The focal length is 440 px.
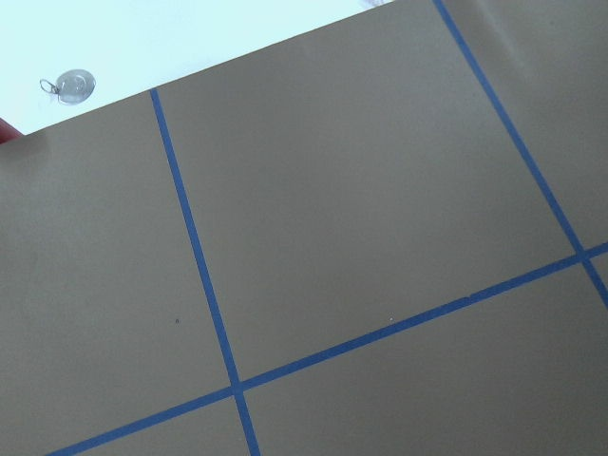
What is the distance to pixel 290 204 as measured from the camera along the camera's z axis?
528 mm

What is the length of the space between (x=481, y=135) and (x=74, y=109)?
0.608 metres

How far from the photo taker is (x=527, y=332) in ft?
1.525

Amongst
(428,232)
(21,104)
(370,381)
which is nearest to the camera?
(370,381)

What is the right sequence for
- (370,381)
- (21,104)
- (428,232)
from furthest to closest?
1. (21,104)
2. (428,232)
3. (370,381)

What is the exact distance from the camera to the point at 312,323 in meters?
0.486

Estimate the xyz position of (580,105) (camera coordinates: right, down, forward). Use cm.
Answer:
(33.4, -15.0, 53.0)

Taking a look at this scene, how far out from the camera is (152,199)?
1.787ft

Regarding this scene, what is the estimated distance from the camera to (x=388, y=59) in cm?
57.1

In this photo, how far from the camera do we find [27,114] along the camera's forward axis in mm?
704

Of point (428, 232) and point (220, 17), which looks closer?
point (428, 232)

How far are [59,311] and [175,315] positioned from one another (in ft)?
0.461

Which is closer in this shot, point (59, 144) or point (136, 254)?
point (136, 254)

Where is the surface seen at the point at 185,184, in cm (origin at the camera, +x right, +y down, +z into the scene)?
(-14.7, -5.6, 54.7)

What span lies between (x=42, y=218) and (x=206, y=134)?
0.230 m

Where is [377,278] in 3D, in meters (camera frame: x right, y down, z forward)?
(0.082, 0.055, 0.494)

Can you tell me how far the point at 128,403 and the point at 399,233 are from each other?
354mm

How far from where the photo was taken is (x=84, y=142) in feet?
1.888

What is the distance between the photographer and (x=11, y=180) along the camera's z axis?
56.9cm

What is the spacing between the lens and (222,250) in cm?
51.9

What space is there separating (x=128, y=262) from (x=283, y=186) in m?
0.205

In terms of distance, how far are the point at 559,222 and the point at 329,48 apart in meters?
0.354

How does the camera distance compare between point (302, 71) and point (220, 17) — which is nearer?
point (302, 71)
